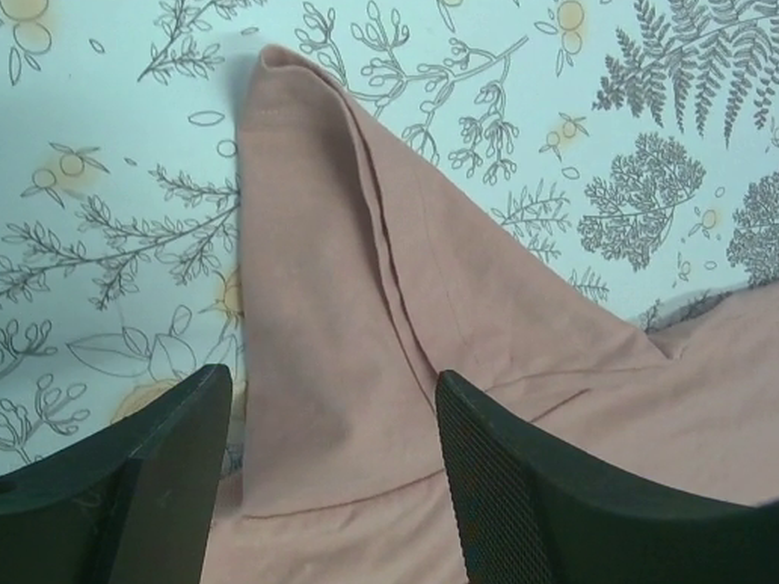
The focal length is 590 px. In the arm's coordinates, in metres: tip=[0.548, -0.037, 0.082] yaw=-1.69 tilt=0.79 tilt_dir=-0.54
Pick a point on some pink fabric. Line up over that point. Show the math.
Pink fabric: pixel (381, 281)
Where the gripper would land: (261, 332)
Error right in the picture ≈ 0.043 m
Error up in the picture ≈ 0.016 m
Picture right, in the arm's axes = (cos(yaw), sin(yaw)) = (cos(-1.69), sin(-1.69)) = (-0.119, -0.993)
Picture up, in the arm's axes = (-sin(yaw), cos(yaw)) = (0.993, -0.119)
Move = error right × picture right + error up × picture up = 0.043 × (-0.119, -0.993) + 0.016 × (0.993, -0.119) = (0.011, -0.045) m
Target = tip + move = (0.548, -0.037) + (0.011, -0.045) = (0.559, -0.082) m
Length of the move = √(0.011² + (-0.045)²) = 0.046 m
Lined up already (within 0.02 m)? 0.046 ≥ 0.02, so no
